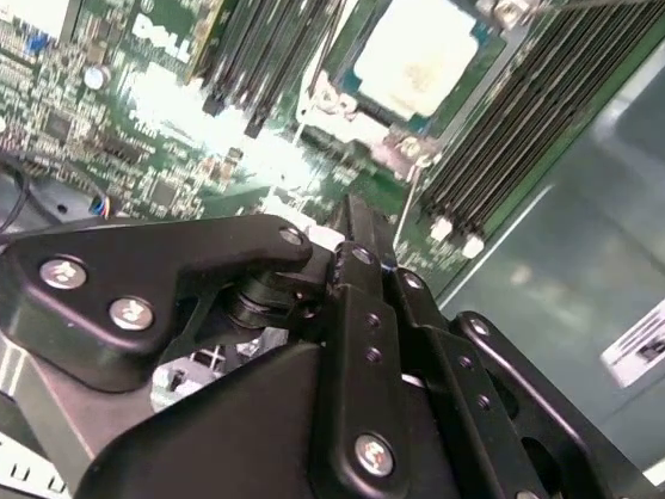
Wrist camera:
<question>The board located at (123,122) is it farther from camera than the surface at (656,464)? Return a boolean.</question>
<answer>True</answer>
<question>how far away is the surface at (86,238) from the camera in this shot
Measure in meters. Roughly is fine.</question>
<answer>I'd estimate 0.08 m.</answer>
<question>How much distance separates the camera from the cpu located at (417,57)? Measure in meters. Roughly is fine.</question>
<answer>The camera is 0.21 m from the cpu located at (417,57).</answer>
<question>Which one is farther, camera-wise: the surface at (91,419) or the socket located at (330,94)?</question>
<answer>The socket located at (330,94) is farther.</answer>
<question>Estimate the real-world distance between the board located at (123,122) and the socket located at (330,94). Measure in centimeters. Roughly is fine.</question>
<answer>Estimated: 10 cm.</answer>
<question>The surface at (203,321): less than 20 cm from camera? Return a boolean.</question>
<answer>True</answer>
